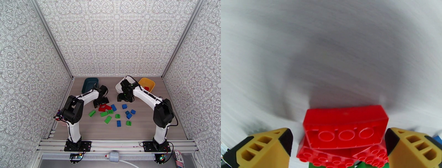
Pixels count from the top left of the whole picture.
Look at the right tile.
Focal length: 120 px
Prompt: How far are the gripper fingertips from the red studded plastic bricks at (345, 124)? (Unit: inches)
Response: ~1 inch

